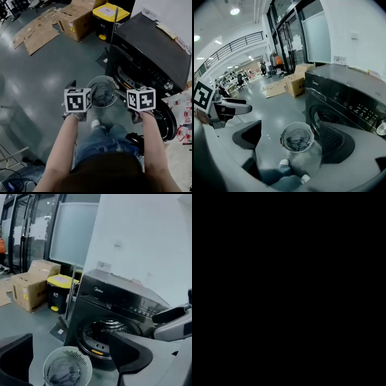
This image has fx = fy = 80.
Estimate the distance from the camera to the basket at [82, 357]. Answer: Roughly 55.1 cm from the viewpoint.
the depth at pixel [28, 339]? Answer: Roughly 6.7 cm from the viewpoint.
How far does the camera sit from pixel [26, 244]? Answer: It's roughly 141.4 cm from the lens.
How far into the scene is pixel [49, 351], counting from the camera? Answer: About 62.0 cm from the camera.
